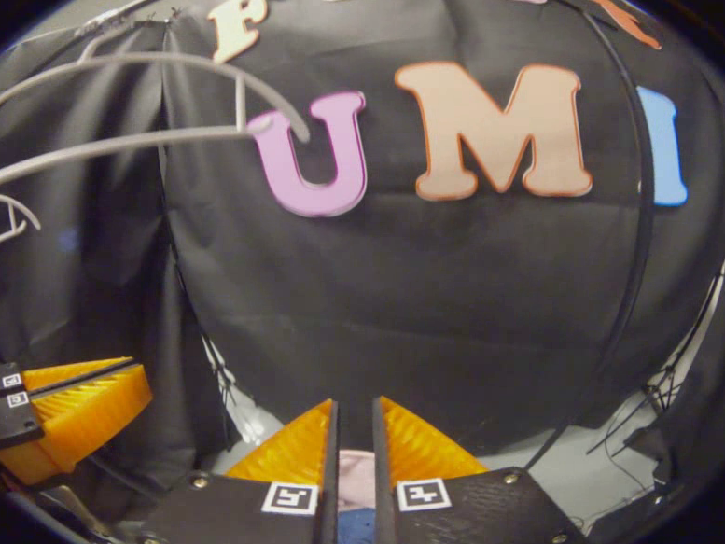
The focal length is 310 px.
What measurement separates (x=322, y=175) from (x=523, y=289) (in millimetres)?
462

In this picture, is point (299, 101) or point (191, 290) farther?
point (191, 290)

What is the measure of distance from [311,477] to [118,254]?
2.340ft

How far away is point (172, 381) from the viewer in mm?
620

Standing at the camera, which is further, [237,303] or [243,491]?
[237,303]

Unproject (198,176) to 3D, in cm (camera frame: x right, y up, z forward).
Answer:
(-40.6, 27.4, 62.5)

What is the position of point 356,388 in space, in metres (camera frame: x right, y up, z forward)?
(-0.012, -0.320, 0.667)

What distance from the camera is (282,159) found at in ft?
1.85

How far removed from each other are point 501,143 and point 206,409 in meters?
1.02

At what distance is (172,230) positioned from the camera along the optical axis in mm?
656

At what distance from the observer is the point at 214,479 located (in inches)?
2.27

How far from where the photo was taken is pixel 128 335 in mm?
542

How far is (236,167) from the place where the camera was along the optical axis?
0.60 metres

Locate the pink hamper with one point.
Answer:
[357,489]

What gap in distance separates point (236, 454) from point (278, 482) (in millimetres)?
915

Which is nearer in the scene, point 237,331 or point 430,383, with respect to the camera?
point 430,383

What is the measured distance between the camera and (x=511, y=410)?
1.967ft

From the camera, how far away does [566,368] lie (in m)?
0.52
